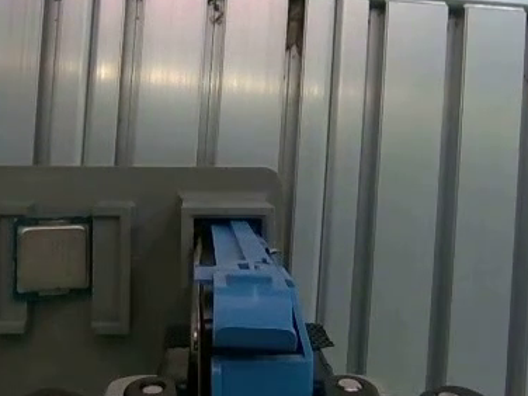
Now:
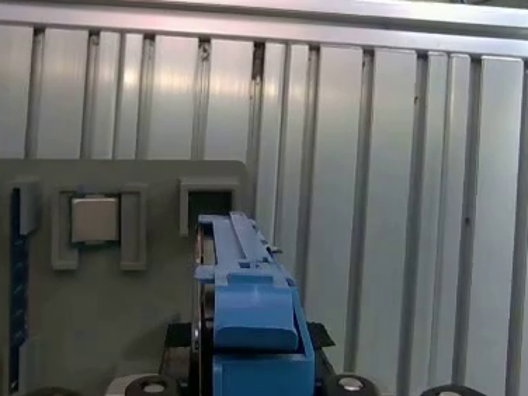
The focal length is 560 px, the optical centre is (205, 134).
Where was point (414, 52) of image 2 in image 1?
[523, 10]
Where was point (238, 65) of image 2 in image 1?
[265, 30]
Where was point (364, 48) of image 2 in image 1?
[450, 4]
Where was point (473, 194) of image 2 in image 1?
out of view
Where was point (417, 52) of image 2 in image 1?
[527, 10]
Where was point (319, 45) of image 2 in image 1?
[384, 0]
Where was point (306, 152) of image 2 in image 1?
[366, 156]
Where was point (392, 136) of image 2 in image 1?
[491, 133]
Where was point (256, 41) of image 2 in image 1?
out of view
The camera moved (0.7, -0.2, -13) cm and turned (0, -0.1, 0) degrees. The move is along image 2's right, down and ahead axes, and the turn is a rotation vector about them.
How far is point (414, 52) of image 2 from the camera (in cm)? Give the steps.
Match in image 1: (523, 10)
Lens distortion: small
With the camera's turn undone = (523, 10) rotated by (0, 0.1, 0) degrees = (524, 10)
Shift in x = 524 − 414 = 110 px
Pixels from centre = 524 − 205 = 319 px
Depth = (focal length × move right − pixels from centre × move ahead) / shift = (560 × 0.7 − 319 × (-13)) / 110 = (392 − (-4147)) / 110 = 4539 / 110 = 41.3 cm
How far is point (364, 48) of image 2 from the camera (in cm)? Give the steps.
Match in image 1: (450, 4)
Lens distortion: small
With the camera's turn undone = (450, 4) rotated by (0, 0.1, 0) degrees = (451, 4)
Shift in x = 451 − 364 = 87 px
Pixels from centre = 451 − 205 = 246 px
Depth = (focal length × move right − pixels from centre × move ahead) / shift = (560 × 0.7 − 246 × (-13)) / 87 = (392 − (-3198)) / 87 = 3590 / 87 = 41.3 cm
